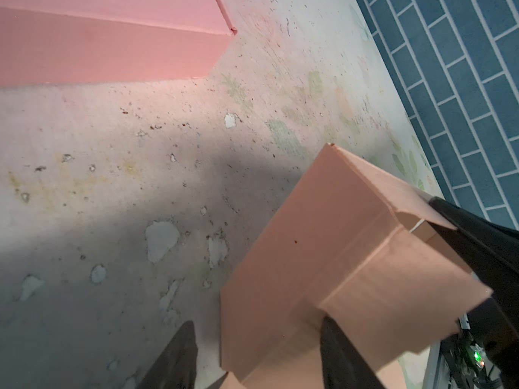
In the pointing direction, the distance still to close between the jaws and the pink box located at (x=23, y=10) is 5 cm.
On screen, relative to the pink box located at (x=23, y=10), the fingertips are lower.
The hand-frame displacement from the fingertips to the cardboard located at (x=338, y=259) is 3 cm to the right, 3 cm up and 1 cm forward.
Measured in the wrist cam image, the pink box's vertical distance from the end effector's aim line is 10 cm up.
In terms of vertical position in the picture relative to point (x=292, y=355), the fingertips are further up.
